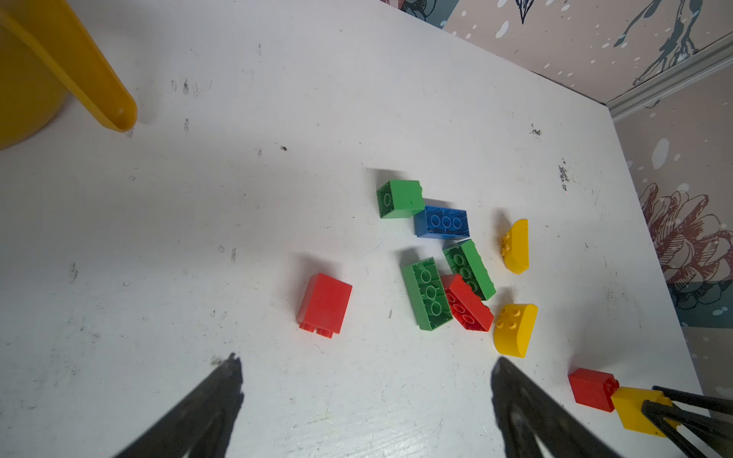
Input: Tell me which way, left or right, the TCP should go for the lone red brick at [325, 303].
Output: left
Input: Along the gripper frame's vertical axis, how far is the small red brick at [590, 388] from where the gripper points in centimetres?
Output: down 23.6
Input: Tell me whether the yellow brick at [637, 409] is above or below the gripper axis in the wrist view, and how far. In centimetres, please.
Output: down 21.4
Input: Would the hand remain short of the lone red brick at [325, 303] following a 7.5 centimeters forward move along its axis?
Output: yes
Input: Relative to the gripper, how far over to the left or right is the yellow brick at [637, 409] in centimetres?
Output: right 30.4
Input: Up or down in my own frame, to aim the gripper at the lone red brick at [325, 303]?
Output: down
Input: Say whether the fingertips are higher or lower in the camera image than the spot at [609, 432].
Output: higher
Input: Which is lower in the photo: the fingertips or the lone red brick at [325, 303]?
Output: the fingertips
